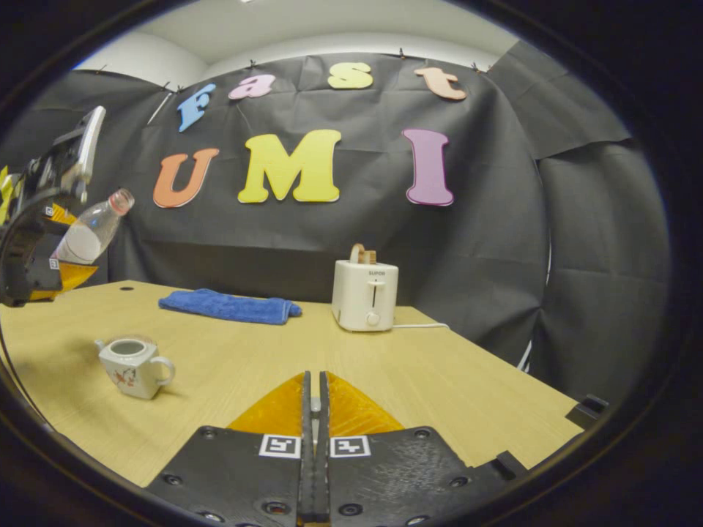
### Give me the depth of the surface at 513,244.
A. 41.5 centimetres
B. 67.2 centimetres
B

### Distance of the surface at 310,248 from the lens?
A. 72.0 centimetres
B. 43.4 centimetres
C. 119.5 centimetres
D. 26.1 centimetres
A

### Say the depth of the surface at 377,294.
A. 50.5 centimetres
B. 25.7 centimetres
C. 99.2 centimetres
A

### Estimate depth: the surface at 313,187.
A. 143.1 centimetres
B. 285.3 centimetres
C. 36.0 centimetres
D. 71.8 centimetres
D

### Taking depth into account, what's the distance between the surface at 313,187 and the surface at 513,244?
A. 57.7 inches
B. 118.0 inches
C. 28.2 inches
C

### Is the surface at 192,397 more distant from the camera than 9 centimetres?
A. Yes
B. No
A

